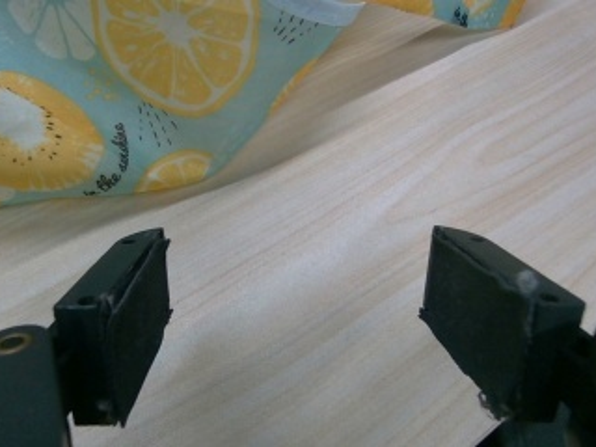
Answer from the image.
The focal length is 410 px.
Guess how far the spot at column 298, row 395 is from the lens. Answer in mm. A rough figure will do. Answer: Depth: 119 millimeters.
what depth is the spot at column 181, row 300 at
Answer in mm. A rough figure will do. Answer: About 129 millimeters.
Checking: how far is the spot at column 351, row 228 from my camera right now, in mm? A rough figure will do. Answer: The spot at column 351, row 228 sits about 145 millimeters away.
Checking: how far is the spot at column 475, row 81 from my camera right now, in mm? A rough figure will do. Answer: Looks like 182 millimeters.
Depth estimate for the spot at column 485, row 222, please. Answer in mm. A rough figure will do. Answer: Its depth is about 150 millimeters.
